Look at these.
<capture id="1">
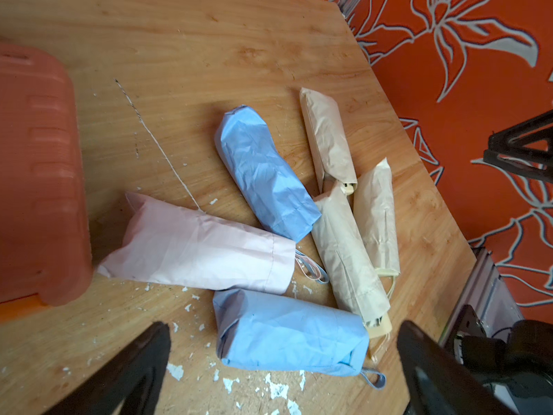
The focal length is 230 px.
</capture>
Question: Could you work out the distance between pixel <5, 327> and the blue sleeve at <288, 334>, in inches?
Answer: About 8.5 inches.

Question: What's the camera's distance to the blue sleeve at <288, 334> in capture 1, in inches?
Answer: About 8.7 inches.

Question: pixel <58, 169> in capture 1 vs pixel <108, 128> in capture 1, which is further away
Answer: Pixel <108, 128> in capture 1.

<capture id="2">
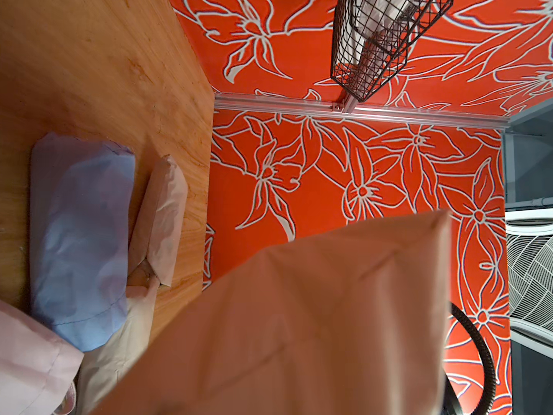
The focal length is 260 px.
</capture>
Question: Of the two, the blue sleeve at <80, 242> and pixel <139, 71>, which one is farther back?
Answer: Pixel <139, 71>.

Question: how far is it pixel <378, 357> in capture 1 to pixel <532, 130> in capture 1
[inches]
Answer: About 12.5 inches.

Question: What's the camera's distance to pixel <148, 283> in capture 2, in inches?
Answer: About 12.8 inches.

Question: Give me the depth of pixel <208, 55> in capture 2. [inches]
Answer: About 24.3 inches.

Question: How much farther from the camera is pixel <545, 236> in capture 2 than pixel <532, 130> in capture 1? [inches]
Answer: 53.8 inches.

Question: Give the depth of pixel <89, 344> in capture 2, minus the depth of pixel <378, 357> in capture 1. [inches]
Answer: -4.1 inches.

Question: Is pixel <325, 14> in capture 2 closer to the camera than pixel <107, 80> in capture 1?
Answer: No.

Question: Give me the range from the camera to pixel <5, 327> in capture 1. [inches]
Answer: About 7.0 inches.

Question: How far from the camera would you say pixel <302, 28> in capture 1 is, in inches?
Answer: About 19.1 inches.

